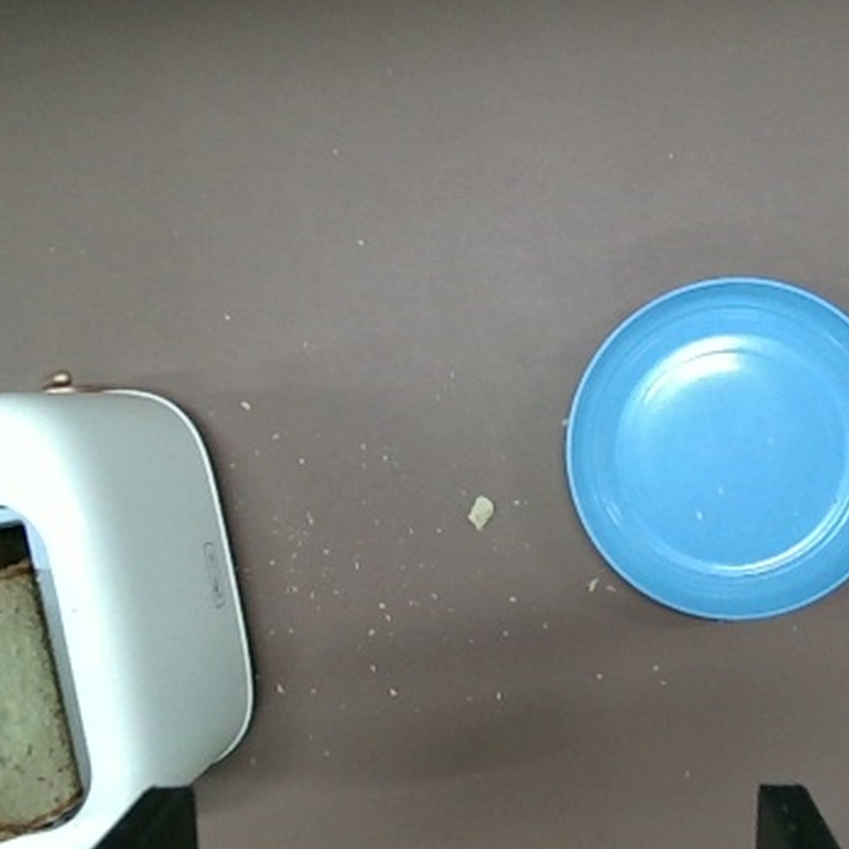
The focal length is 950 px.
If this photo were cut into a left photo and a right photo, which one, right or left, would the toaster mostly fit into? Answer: left
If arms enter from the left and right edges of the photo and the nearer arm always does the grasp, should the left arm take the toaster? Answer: yes
